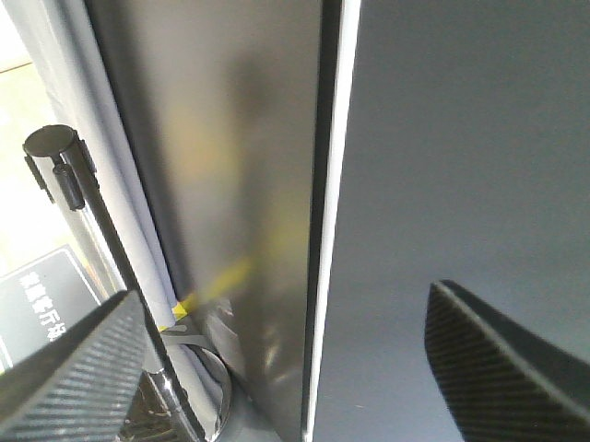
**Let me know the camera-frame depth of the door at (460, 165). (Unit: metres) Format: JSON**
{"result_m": 0.338}

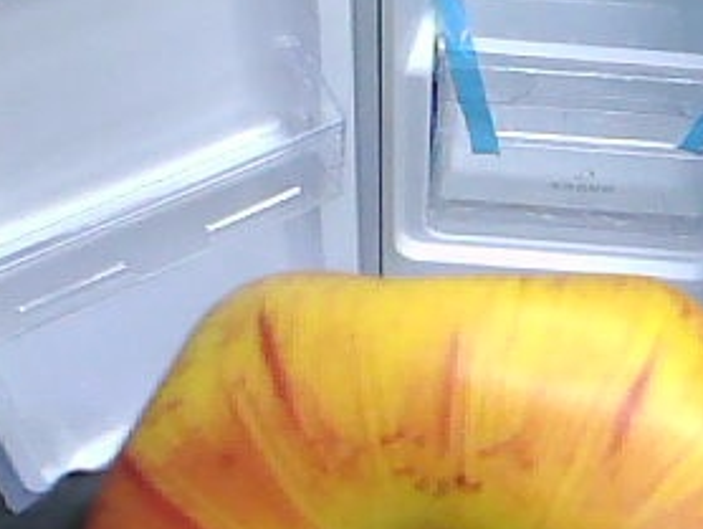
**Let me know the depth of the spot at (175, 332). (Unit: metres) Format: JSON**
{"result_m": 1.040}

